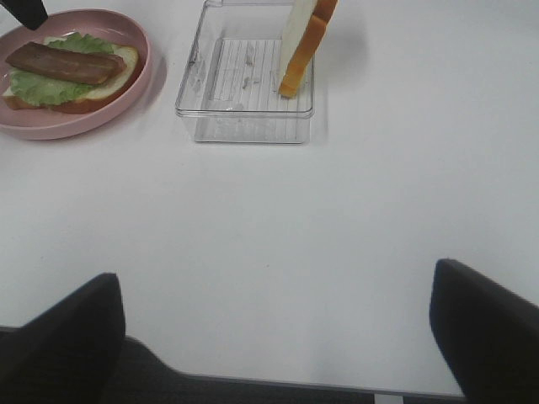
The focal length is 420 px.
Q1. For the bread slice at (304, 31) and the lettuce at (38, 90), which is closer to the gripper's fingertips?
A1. The bread slice

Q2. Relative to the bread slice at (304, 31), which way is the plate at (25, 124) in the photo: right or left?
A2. Left

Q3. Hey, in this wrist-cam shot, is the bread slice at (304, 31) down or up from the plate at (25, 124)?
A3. Up

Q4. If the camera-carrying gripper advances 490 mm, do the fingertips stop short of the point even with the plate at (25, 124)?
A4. No

